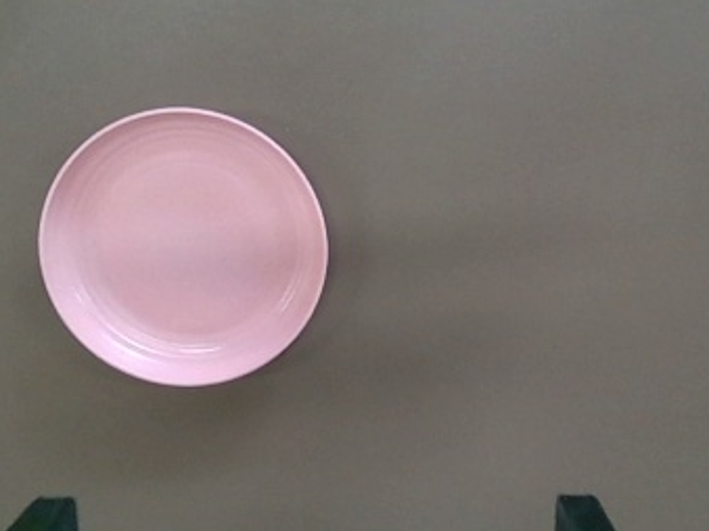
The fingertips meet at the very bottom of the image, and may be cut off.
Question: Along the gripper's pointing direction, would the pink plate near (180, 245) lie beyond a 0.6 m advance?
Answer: No.

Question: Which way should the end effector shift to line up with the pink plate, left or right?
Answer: Left.

